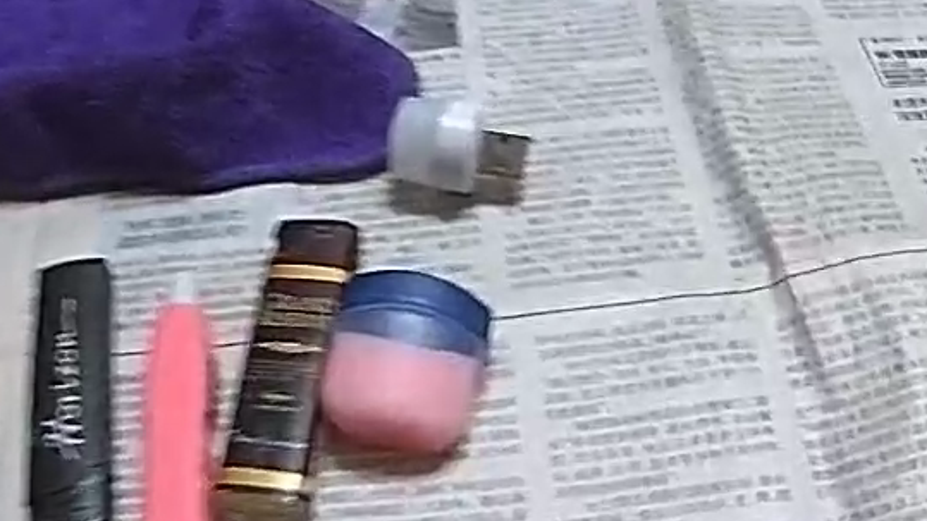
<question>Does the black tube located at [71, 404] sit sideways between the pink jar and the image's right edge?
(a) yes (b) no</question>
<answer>b</answer>
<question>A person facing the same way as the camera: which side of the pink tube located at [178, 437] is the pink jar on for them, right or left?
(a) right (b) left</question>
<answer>a</answer>
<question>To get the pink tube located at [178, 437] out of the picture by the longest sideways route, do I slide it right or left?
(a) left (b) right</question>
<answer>b</answer>
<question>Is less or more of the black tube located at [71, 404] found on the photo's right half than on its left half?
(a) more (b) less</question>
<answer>b</answer>
